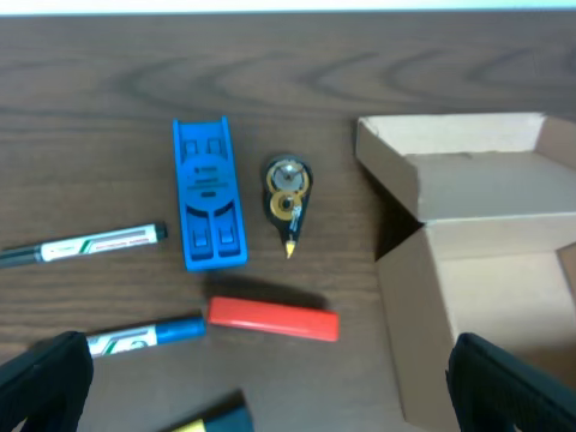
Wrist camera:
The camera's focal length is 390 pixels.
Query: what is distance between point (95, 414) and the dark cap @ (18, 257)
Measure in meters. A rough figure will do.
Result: approximately 0.14 metres
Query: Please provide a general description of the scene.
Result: Several small items, including markers, a flat blue object, a red bar-shaped object and a small black device with a pointed tip, lie on a dark wood-grain surface. An open cardboard box stands on the right, and two dark gripper fingers appear at the lower edges of the view.
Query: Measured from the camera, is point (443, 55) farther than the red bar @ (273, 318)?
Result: yep
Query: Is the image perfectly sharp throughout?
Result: No, the image is somewhat soft and blurry.
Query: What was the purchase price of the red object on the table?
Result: The photo cannot show that.
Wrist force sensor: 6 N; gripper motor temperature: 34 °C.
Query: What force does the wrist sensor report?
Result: The wrist force sensor reports 6 N.
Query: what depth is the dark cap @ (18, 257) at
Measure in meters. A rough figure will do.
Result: approximately 0.30 metres
